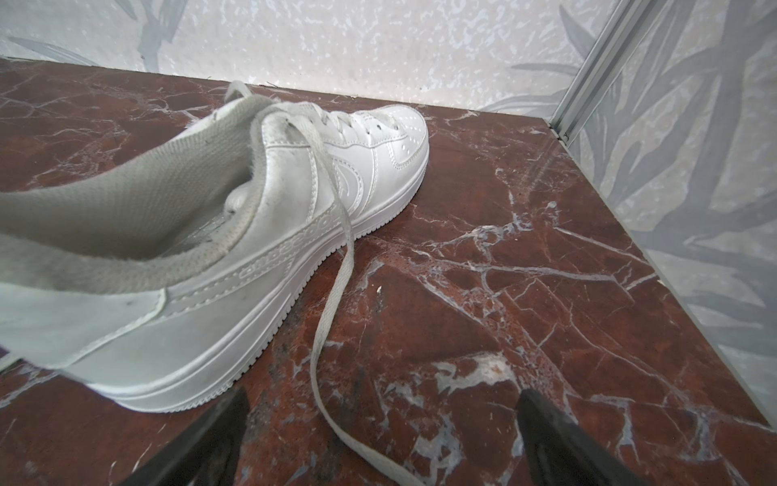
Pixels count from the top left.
Input: Determine the axial distance between the fingertips and the sole @ [211, 373]. A rough figure will do.
Output: 3 centimeters.
Input: What is the lateral distance, with direction, from the gripper tips to the shoe @ [160, 260]? A rough figure will do.
Output: Left 7 centimeters.
Input: how far up or down should you move the gripper, in its own frame, to line up on the shoe @ [160, 260]? A rough figure will do.
Output: Up 4 centimeters.
Input: Left/right offset of the sole @ [211, 373] with respect to the end effector? A rough figure will do.
Output: Left 8 centimeters.
Input: Is the shoe @ [160, 260] beyond where the jaws end up after a 3 centimeters advance along their pointing direction? Write 1 for yes and 0 for no.
Output: 0
